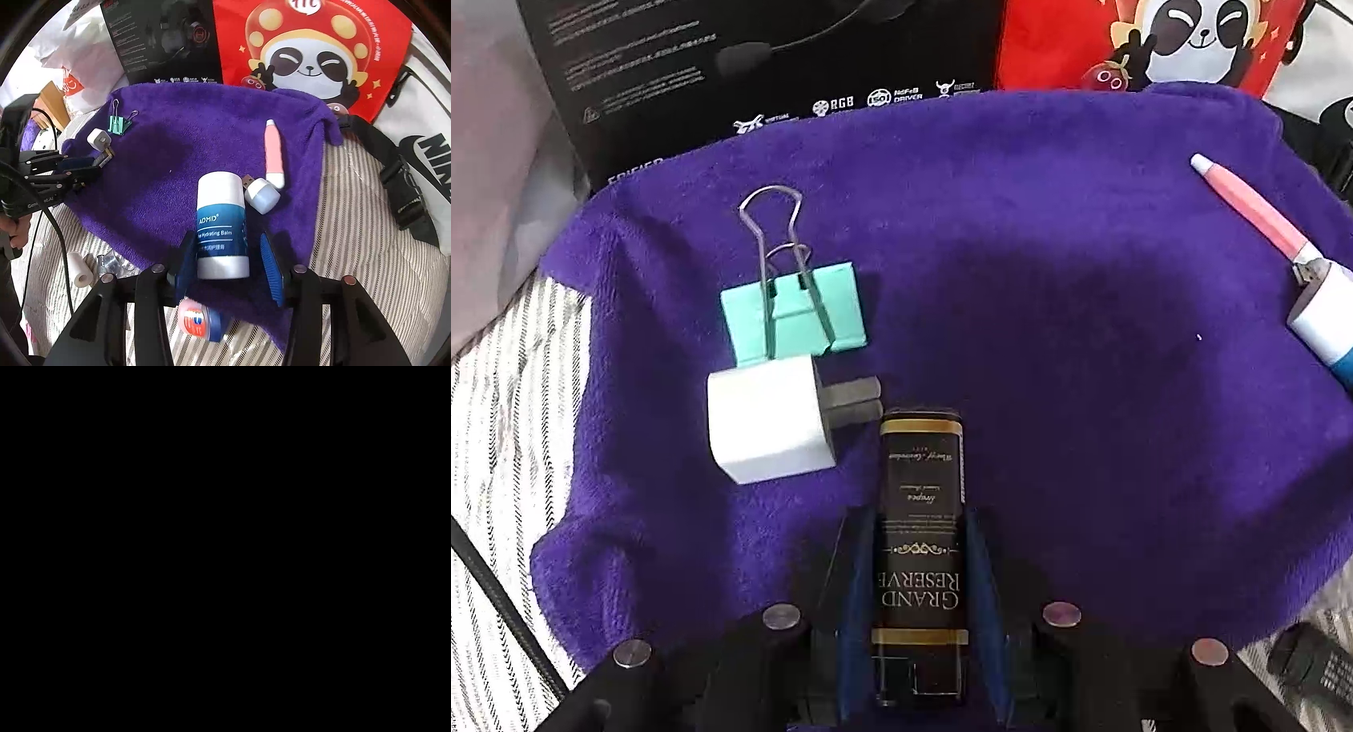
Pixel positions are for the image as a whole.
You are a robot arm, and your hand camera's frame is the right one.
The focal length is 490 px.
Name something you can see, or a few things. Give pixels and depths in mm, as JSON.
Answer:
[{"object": "purple towel", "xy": [1046, 338], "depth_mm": 158}, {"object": "white charger plug", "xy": [771, 431], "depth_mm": 114}, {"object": "teal binder clip", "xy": [794, 315], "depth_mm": 146}]

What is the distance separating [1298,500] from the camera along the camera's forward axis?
0.125 m

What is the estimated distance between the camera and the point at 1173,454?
0.447ft

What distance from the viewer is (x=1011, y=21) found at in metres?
0.193

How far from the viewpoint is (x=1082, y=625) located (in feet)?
0.228

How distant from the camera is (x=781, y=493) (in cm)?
13.1

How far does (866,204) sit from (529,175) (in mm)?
157

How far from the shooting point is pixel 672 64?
0.524 feet

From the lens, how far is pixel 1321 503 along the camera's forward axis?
0.123 metres

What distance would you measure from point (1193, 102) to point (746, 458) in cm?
26.7

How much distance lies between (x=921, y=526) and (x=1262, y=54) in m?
0.370

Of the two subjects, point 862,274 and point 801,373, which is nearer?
point 801,373

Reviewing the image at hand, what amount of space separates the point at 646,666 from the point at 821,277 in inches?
4.48

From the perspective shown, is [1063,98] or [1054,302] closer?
[1054,302]

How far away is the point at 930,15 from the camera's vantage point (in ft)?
0.601

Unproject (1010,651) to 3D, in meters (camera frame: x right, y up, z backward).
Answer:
(0.017, -0.046, -0.069)

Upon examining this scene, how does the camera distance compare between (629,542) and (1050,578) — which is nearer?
(629,542)

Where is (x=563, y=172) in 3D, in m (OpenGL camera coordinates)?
(-0.161, 0.094, -0.180)
